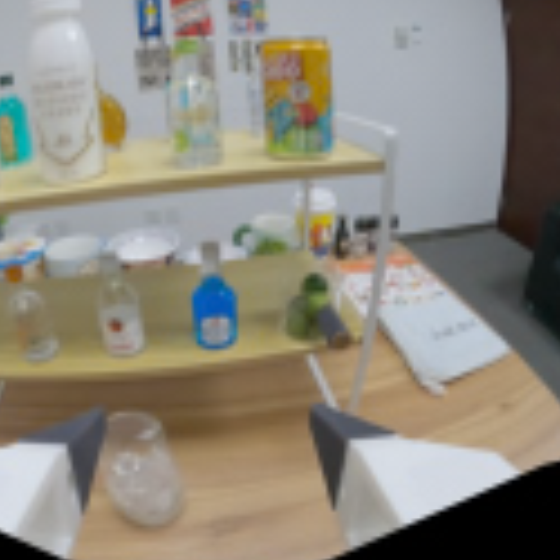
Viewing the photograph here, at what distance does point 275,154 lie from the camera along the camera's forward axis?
28.9cm

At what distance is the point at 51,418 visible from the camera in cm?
43.9

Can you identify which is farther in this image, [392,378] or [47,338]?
[392,378]

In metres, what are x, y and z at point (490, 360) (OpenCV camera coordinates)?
(0.335, 0.134, 0.537)

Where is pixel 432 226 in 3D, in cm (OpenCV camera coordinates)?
(110.9, -34.6, 265.0)

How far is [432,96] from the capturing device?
2.187 metres

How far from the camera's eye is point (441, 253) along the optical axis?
2.528m

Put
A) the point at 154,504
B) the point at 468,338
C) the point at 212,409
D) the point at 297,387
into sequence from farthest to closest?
the point at 468,338, the point at 297,387, the point at 212,409, the point at 154,504

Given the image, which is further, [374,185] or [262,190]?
[374,185]

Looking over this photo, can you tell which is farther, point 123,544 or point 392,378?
point 392,378

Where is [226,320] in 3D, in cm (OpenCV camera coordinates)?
(-4.6, 3.6, 34.3)

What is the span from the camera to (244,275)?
18.90 inches

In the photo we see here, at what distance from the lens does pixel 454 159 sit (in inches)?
96.47

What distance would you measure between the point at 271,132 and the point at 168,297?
0.234 m

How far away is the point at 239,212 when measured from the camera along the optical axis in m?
2.197

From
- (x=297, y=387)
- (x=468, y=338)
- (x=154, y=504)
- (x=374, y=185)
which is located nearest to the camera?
(x=154, y=504)

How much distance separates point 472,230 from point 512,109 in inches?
39.06

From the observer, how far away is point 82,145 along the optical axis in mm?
241

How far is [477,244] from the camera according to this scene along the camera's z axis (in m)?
2.646

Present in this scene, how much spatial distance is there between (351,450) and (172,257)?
70.0cm

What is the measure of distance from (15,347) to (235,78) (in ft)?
6.127

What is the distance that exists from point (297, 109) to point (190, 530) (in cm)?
40.0

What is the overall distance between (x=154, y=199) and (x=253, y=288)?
1750 mm
